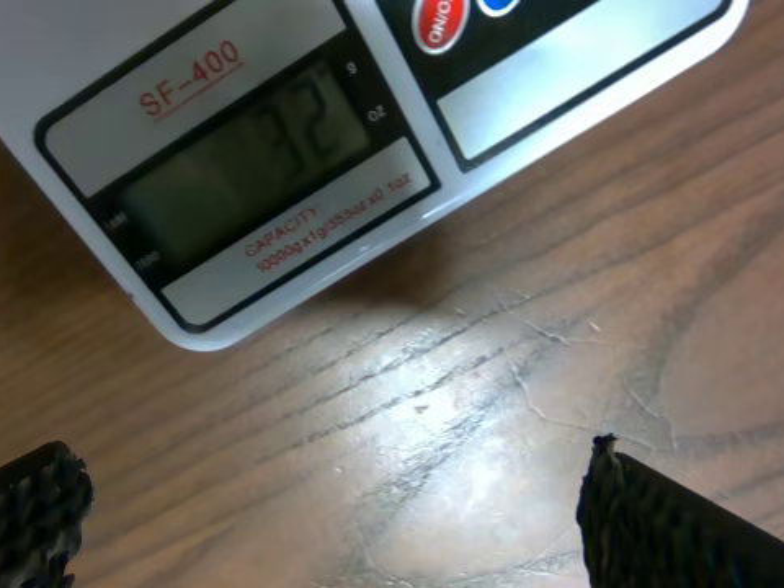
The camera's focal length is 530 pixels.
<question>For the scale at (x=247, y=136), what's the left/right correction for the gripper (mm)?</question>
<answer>left by 19 millimetres</answer>
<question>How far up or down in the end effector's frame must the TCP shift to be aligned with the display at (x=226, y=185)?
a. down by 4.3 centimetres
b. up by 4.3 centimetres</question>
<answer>b</answer>
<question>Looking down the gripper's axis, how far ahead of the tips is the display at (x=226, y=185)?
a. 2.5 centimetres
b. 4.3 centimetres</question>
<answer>b</answer>
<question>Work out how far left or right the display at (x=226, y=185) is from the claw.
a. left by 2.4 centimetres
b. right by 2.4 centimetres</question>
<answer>a</answer>
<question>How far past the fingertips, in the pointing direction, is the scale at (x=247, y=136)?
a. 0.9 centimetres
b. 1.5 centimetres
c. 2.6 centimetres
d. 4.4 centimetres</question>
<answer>d</answer>
